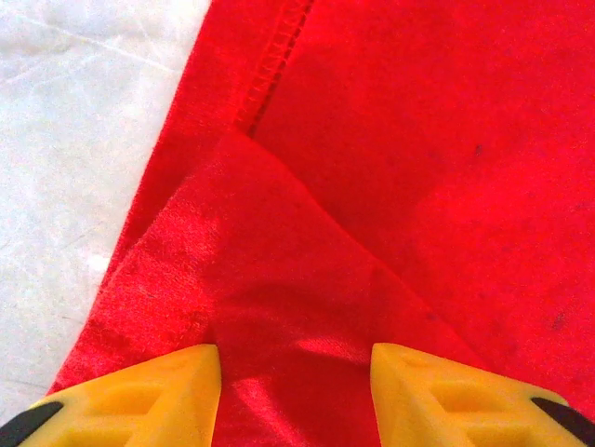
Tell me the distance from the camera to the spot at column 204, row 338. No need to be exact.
Around 9 cm.

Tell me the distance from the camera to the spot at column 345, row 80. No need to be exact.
Around 8 cm.

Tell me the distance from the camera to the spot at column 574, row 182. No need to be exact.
Around 9 cm.

